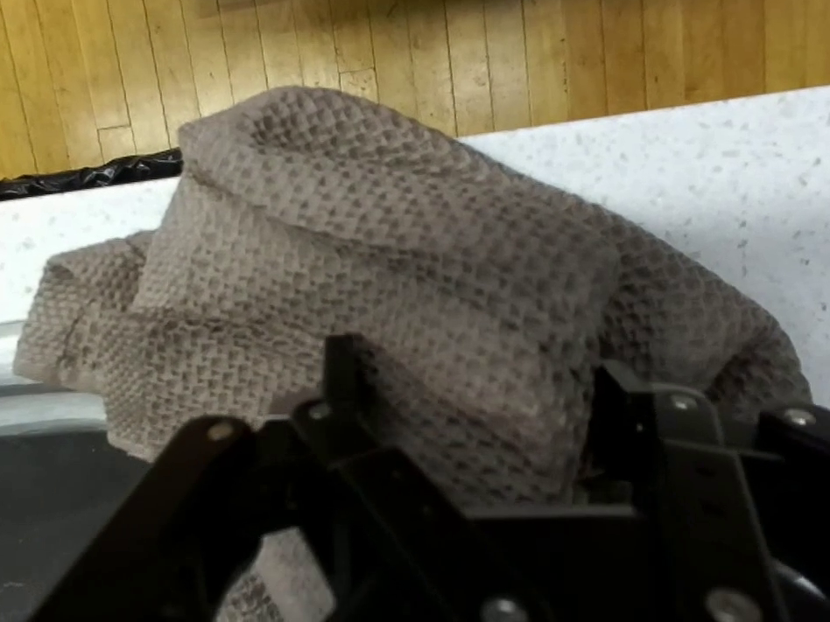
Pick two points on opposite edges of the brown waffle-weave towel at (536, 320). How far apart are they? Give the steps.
Real size ≈ 19.3 cm
Endpoints: (81, 250), (799, 361)
Size in the image = √((799 − 81)² + (361 − 250)²) = 727 px
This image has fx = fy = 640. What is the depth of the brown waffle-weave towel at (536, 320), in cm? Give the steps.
Distance = focal length × real size ÷ size in the image = 640 × 19.3 ÷ 727 = 17.0 cm
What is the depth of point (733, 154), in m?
0.183
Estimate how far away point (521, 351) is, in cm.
13.5
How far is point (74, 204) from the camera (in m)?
0.190
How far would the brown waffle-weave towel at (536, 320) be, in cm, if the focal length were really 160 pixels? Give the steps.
Distance = focal length × real size ÷ size in the image = 160 × 19.3 ÷ 727 = 4.2 cm
